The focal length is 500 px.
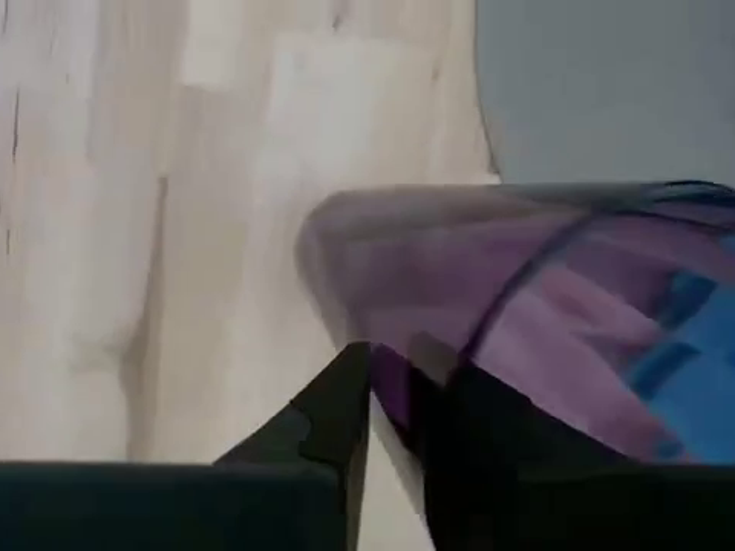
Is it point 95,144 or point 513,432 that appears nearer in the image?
point 513,432

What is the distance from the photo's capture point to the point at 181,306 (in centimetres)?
26.0

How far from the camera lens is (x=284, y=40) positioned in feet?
0.832

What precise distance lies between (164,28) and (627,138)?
0.838ft

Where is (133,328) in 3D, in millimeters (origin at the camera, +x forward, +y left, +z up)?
(258, 124, -28)

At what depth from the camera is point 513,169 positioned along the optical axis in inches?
10.88

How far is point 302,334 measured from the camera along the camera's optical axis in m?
0.271

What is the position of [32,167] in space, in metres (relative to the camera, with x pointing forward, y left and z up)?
(0.244, 0.170, 0.055)

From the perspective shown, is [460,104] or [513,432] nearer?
[513,432]

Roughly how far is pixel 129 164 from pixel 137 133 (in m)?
0.016

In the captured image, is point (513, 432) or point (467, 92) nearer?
point (513, 432)

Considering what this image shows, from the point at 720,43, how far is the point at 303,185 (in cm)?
24.8

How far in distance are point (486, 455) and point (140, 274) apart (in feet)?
0.768

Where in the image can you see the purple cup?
(576, 320)

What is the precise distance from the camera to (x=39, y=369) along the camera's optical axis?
0.254 meters

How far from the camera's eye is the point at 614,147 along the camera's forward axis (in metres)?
0.283

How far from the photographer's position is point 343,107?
26.1 centimetres

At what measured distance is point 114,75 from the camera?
244 millimetres
